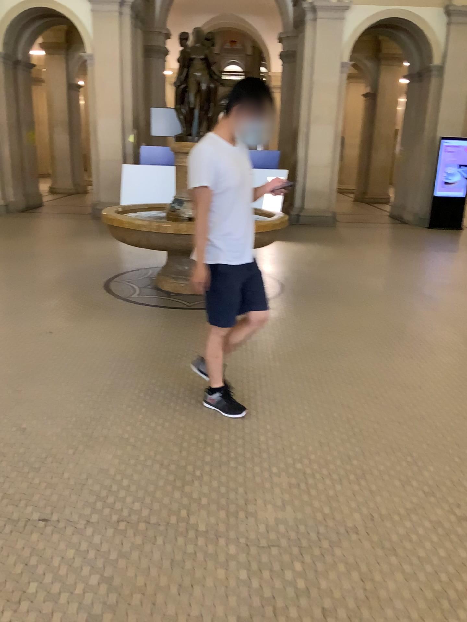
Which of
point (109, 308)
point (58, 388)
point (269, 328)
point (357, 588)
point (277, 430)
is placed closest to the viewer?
point (357, 588)

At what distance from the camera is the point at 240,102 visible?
245cm

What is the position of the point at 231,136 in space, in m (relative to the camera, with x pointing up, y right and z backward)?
(0.85, -0.02, -2.55)

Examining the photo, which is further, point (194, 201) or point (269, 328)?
point (269, 328)

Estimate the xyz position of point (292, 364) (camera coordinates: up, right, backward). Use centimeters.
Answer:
(-39, 40, -364)

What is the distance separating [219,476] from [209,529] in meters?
0.35

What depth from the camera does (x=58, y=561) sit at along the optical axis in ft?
6.10

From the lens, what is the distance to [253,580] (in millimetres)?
1796

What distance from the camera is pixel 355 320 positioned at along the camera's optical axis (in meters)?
4.55

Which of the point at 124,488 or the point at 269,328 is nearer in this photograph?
the point at 124,488

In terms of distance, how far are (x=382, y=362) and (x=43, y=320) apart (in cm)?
276

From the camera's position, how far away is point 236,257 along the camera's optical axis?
2658mm

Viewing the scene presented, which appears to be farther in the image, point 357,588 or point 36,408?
point 36,408

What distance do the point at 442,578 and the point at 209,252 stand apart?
1.69 m

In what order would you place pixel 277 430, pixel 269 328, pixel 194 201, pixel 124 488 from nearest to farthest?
pixel 124 488 → pixel 194 201 → pixel 277 430 → pixel 269 328

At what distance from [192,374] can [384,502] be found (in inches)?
62.7

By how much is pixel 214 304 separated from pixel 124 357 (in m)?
1.26

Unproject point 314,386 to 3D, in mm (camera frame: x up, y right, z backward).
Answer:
(-492, 505, -3311)

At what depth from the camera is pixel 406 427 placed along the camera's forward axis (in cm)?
284

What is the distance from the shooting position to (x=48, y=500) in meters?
2.17

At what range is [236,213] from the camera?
2607 millimetres

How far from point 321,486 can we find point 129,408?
1.20 meters

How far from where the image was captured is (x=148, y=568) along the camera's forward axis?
1835 mm
